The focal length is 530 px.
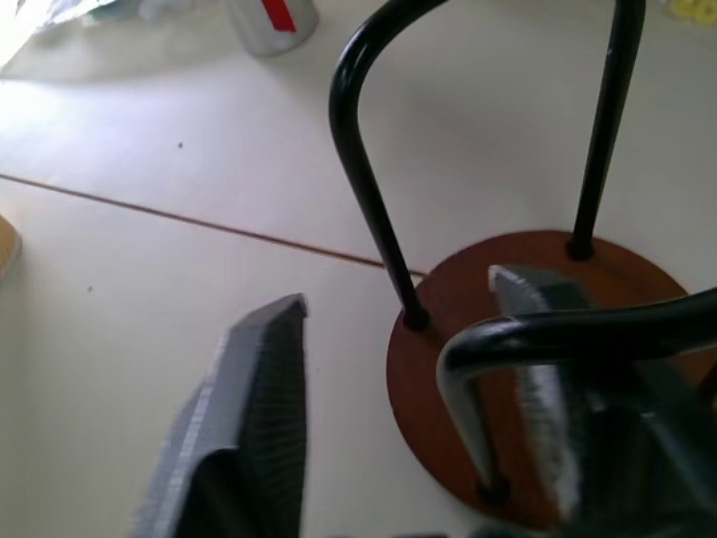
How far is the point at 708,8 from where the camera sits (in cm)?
23.7

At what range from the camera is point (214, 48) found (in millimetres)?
333

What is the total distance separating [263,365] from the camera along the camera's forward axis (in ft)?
0.241

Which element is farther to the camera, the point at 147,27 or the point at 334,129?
the point at 147,27

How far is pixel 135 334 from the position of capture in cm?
22.7

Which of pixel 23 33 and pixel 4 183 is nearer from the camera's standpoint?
pixel 4 183

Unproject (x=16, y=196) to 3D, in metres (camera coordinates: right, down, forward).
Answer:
(-0.207, -0.044, 0.304)

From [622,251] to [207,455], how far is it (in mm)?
171

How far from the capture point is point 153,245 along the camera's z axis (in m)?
0.252

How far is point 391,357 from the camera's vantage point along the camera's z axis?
0.605 feet

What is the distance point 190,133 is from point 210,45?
0.270ft

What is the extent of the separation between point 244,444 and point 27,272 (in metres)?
0.265

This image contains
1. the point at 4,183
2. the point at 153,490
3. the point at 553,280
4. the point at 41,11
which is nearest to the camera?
the point at 153,490

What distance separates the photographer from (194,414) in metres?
0.066

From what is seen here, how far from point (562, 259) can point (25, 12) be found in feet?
1.490

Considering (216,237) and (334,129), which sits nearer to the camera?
(334,129)

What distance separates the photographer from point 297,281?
0.218 m

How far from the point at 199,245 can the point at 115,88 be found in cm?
16.6

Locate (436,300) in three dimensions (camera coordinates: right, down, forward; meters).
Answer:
(0.029, 0.012, 0.193)

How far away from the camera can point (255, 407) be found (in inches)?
2.65

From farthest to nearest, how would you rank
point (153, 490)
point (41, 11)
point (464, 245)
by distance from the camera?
point (41, 11) > point (464, 245) > point (153, 490)

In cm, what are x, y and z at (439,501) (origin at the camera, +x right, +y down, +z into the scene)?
(2.5, 7.1, 15.7)

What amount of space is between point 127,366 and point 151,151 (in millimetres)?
130
